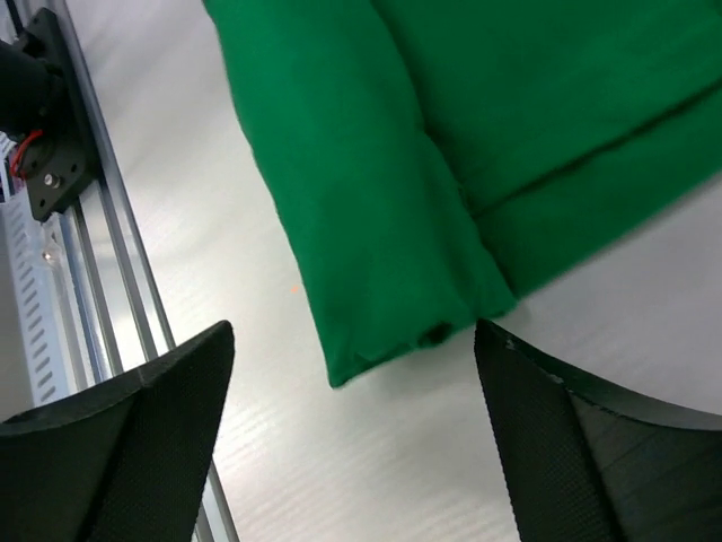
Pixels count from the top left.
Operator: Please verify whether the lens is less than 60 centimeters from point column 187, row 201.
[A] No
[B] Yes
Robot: B
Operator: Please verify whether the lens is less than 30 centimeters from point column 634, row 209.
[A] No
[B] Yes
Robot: B
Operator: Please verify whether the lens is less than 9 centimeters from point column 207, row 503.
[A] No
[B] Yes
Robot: A
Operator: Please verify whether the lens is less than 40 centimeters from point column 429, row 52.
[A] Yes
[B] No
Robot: A
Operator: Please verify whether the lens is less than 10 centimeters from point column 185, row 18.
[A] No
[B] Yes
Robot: A
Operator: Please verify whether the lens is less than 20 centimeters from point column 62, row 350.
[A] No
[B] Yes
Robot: A
